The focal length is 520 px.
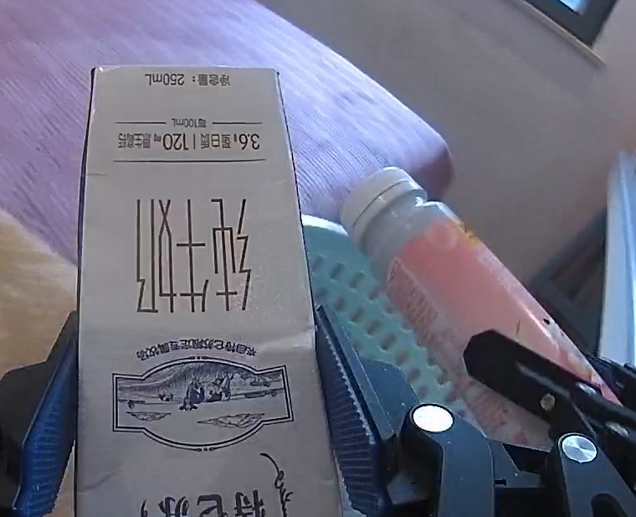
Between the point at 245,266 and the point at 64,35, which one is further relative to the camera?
the point at 64,35

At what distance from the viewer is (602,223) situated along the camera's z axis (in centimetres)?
155.1

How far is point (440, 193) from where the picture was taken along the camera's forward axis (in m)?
1.401

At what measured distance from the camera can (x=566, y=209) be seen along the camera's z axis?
1687 mm

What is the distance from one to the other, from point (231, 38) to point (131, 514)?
115.6 cm

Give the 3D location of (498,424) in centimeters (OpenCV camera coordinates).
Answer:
(6.7, 6.0, 17.3)

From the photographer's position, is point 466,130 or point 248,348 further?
point 466,130

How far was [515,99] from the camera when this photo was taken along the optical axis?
1663 mm

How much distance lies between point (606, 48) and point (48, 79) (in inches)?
64.77

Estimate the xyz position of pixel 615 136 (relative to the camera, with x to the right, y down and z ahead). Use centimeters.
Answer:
(103.4, -36.4, 150.6)

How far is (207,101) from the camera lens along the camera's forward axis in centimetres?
12.5

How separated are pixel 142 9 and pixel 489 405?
1109 mm

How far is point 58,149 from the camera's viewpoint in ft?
1.883

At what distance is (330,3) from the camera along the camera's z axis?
1.884m

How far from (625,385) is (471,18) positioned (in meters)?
1.753

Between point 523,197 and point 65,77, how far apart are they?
5.156ft

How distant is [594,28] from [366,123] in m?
1.073

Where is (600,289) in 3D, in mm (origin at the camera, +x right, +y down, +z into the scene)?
(1015, 136, 1637)

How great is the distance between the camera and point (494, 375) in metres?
0.171

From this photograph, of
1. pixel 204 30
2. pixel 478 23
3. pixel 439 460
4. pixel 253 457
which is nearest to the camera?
pixel 439 460

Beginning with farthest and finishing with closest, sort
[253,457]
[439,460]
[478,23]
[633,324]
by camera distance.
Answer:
[478,23] → [633,324] → [253,457] → [439,460]

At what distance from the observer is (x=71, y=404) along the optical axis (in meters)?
0.087

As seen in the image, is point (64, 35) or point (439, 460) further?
point (64, 35)
